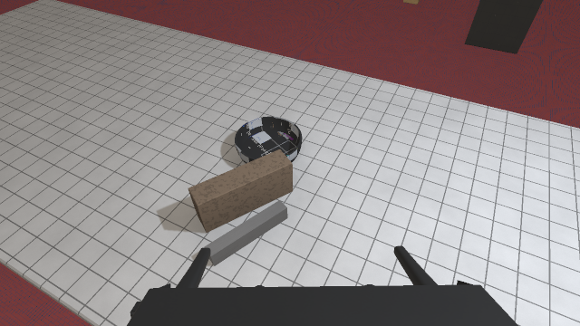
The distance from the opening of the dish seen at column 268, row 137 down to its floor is 2.1 cm.
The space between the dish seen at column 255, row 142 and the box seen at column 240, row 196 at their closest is 0.5 cm.
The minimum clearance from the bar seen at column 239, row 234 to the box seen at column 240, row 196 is 1.7 cm.
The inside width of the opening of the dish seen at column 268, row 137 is 8.3 cm.
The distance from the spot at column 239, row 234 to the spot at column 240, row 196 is 4.2 cm.
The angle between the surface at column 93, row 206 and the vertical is 90 deg.
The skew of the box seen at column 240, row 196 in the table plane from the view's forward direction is 59 deg.
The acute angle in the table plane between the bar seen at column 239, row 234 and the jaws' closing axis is 37 deg.
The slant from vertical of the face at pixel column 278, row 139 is 90 deg.
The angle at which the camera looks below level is 45 deg.
